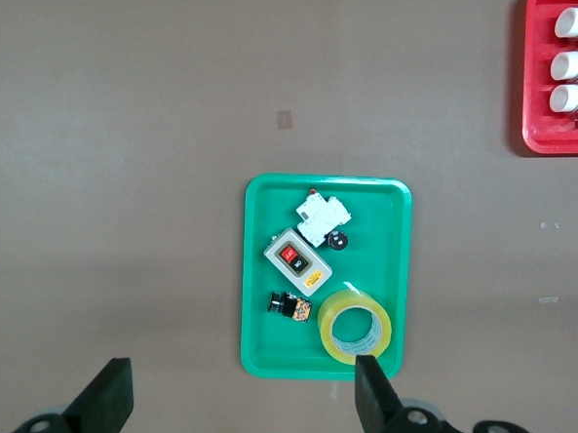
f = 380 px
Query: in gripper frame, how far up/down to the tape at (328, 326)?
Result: down by 13.8 cm
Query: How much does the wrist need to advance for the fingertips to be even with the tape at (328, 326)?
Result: 41.2 cm
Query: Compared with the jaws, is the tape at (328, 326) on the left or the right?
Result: right
